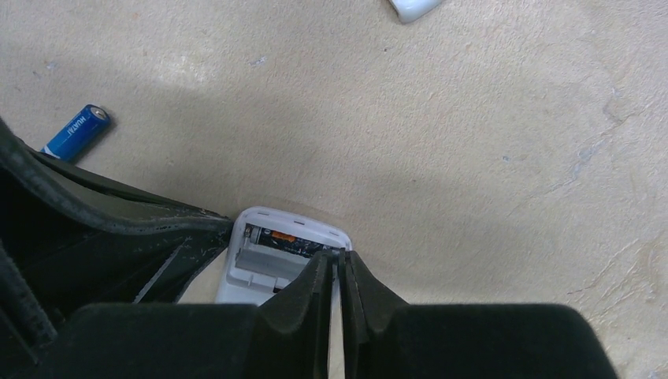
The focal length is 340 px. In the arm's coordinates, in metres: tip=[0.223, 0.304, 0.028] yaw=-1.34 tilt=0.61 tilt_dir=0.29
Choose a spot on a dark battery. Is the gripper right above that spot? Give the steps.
Dark battery: at (275, 237)
Where the gripper would land: (336, 255)
Error right in the picture ≈ -0.027 m
Error up in the picture ≈ 0.007 m
Picture right, in the arm's axes = (cos(yaw), sin(yaw)) = (cos(-1.34), sin(-1.34)) = (0.229, -0.973)
Picture up, in the arm's axes = (-sin(yaw), cos(yaw)) = (0.973, 0.229)
Move = error right * picture right + error up * picture up = -0.027 * (0.229, -0.973) + 0.007 * (0.973, 0.229) = (0.001, 0.028) m
Goal = tip + move = (0.223, 0.304) + (0.001, 0.028) = (0.224, 0.332) m
Length of the move = sqrt(0.001^2 + 0.028^2) = 0.028 m
Lined up (within 0.02 m)? 0.028 >= 0.02, so no
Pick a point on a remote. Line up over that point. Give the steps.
Remote: at (250, 277)
Where the gripper would land: (336, 255)
Error right in the picture ≈ -0.039 m
Error up in the picture ≈ -0.011 m
Picture right, in the arm's axes = (cos(yaw), sin(yaw)) = (cos(-1.34), sin(-1.34)) = (0.229, -0.973)
Picture up, in the arm's axes = (-sin(yaw), cos(yaw)) = (0.973, 0.229)
Move = error right * picture right + error up * picture up = -0.039 * (0.229, -0.973) + (-0.011) * (0.973, 0.229) = (-0.020, 0.035) m
Goal = tip + move = (0.223, 0.304) + (-0.020, 0.035) = (0.203, 0.339) m
Length of the move = sqrt((-0.020)^2 + 0.035^2) = 0.040 m
Lined up already (within 0.02 m)? 0.040 >= 0.02, so no
